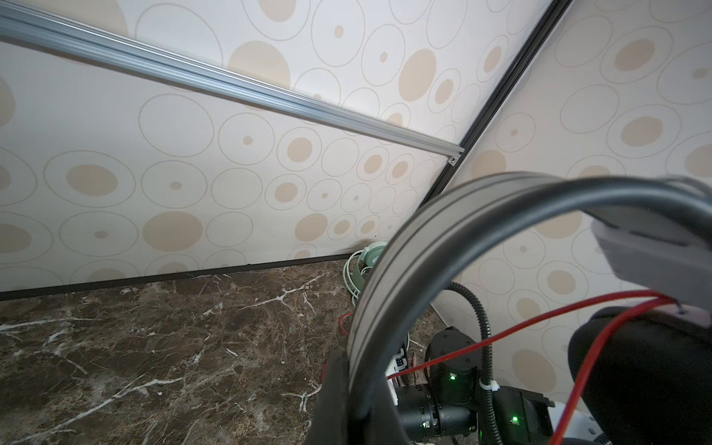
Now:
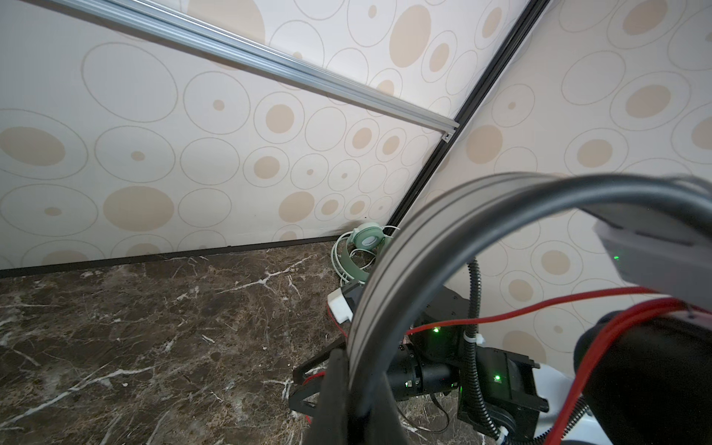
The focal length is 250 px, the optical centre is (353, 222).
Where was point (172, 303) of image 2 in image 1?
[200, 318]
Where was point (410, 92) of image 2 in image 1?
[418, 122]
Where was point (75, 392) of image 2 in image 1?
[118, 399]
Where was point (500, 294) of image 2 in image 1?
[508, 313]
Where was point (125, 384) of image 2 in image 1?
[159, 393]
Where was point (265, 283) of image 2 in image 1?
[282, 299]
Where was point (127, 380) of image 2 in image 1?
[162, 389]
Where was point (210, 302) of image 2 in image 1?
[233, 317]
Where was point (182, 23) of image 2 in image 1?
[224, 78]
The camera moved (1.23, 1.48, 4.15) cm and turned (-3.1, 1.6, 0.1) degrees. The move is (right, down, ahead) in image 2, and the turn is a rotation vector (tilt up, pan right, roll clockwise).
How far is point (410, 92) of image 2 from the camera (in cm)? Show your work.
In image 1: (418, 122)
Lens distortion: small, but non-square pixels can throw off triangulation
Depth ≈ 61.9 cm
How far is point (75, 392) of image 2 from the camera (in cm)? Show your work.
In image 1: (118, 399)
Lens distortion: small, but non-square pixels can throw off triangulation
Depth ≈ 34.8 cm
